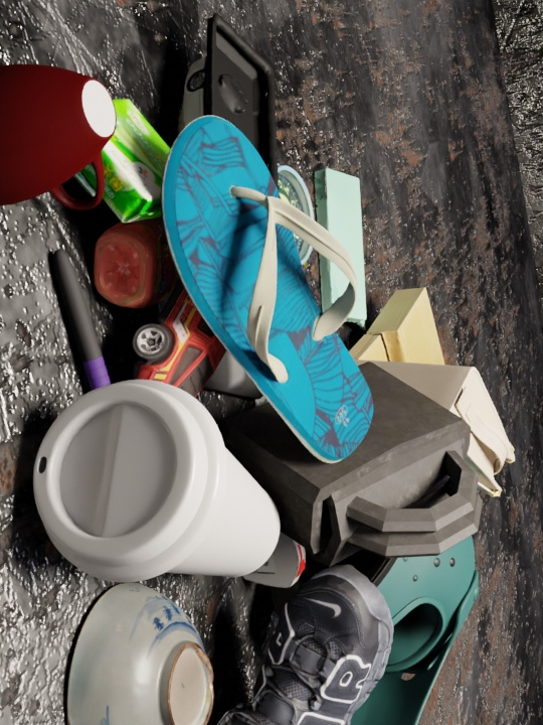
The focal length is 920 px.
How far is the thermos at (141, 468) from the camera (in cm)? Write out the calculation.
Edge pixels: (34, 496), (269, 496)
Real size parallel to the image plane ~ 17.1 cm
Size in the image = 269 - 34 = 235 px
Depth = focal length * real size / size in the image = 920 * 17.1 / 235 = 66.9 cm
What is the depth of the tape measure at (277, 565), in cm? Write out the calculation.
Edge pixels: (291, 538), (252, 582)
Real size parallel to the image plane ~ 5.4 cm
Size in the image = sqrt((291 - 252)**2 + (582 - 538)**2) = 59 px
Depth = focal length * real size / size in the image = 920 * 5.4 / 59 = 84.2 cm
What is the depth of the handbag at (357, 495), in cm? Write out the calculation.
Edge pixels: (277, 508), (469, 431)
Real size parallel to the image plane ~ 18.3 cm
Size in the image = sqrt((469 - 277)**2 + (508 - 431)**2) = 207 px
Depth = focal length * real size / size in the image = 920 * 18.3 / 207 = 81.3 cm
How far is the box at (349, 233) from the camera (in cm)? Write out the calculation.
Edge pixels: (339, 170), (347, 321)
Real size parallel to the image plane ~ 19.1 cm
Size in the image = sqrt((347 - 339)**2 + (321 - 170)**2) = 151 px
Depth = focal length * real size / size in the image = 920 * 19.1 / 151 = 116.4 cm
